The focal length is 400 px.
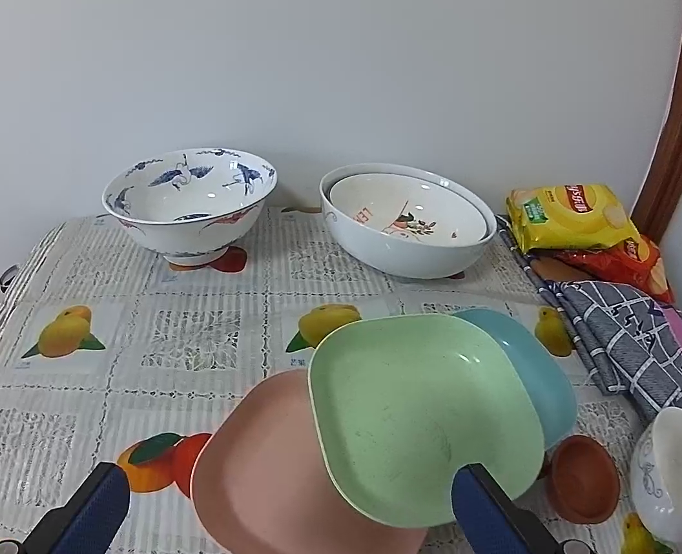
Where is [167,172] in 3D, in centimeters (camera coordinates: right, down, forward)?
(-20.0, -13.2, 43.2)

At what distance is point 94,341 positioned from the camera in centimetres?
29.6

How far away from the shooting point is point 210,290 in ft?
1.21

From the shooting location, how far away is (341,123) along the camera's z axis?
478mm

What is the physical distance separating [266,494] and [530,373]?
9.71 inches

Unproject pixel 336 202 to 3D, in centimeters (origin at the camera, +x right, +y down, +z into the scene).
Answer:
(-0.4, -8.5, 44.5)

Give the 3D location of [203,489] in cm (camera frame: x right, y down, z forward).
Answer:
(-7.9, 12.1, 19.6)

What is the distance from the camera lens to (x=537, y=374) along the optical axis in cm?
31.7

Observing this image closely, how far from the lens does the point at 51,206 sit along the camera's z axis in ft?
1.46

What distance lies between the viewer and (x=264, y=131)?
46.5cm

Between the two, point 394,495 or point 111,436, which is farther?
point 111,436

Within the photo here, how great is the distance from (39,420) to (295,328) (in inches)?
9.00

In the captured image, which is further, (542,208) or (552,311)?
(542,208)

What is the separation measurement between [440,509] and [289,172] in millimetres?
426

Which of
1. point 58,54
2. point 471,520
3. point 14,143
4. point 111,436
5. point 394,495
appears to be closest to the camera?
point 471,520

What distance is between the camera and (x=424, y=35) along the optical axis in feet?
1.39

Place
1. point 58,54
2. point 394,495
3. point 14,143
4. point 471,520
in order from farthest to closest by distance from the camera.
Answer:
point 14,143
point 58,54
point 394,495
point 471,520

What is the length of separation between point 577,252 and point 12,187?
78.6 centimetres

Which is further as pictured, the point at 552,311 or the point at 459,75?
the point at 459,75

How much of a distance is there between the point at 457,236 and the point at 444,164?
0.13 m

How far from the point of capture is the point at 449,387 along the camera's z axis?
25.9 cm

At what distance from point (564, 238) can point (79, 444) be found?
556mm

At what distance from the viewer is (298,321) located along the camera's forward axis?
0.34 metres
